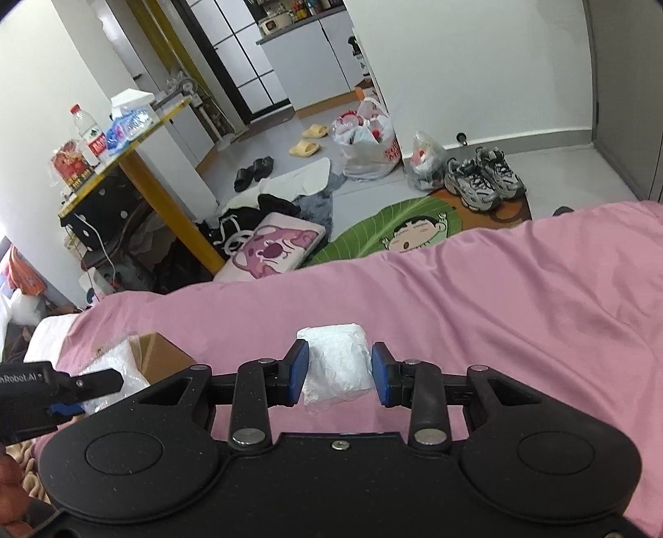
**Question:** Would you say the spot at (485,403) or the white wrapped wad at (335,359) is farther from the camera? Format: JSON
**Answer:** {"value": "white wrapped wad at (335,359)"}

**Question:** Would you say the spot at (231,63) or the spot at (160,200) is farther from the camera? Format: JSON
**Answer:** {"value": "spot at (231,63)"}

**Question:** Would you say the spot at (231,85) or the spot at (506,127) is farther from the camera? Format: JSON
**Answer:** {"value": "spot at (231,85)"}

